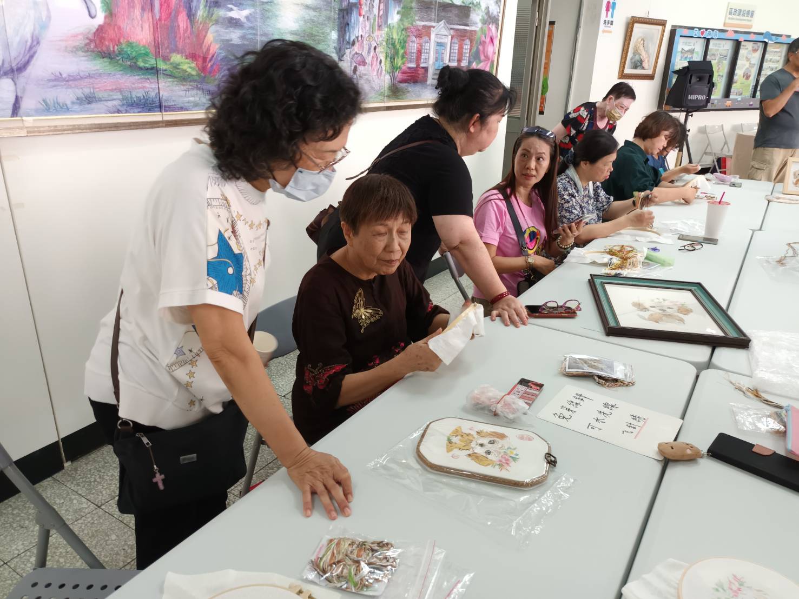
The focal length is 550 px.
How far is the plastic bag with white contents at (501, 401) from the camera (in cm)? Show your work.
Opposite edges: (470, 393), (526, 413)
True size ≈ 12.8 cm
Apparent size = √((526 − 470)² + (413 − 393)²) = 59 px
Distance = focal length × true size / apparent size = 550 × 12.8 / 59 = 119.3 cm
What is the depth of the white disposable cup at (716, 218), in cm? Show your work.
Opposite edges: (718, 201), (709, 238)
True size ≈ 18.0 cm
Apparent size = √((718 − 709)² + (238 − 201)²) = 38 px
Distance = focal length × true size / apparent size = 550 × 18.0 / 38 = 260.5 cm
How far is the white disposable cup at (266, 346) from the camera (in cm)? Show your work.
Opposite edges: (264, 331), (264, 365)
True size ≈ 9.1 cm
Apparent size = 365 − 331 = 34 px
Distance = focal length × true size / apparent size = 550 × 9.1 / 34 = 147.2 cm
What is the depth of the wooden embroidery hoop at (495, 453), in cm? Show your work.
Opposite edges: (418, 440), (555, 466)
True size ≈ 24.8 cm
Apparent size = √((555 − 418)² + (466 − 440)²) = 139 px
Distance = focal length × true size / apparent size = 550 × 24.8 / 139 = 98.1 cm
